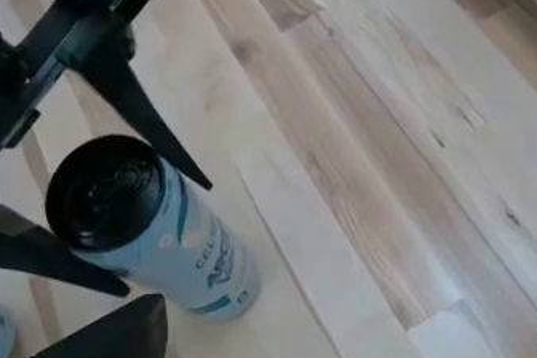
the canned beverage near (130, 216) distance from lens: 21.5 cm
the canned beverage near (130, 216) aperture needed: 4.9 cm
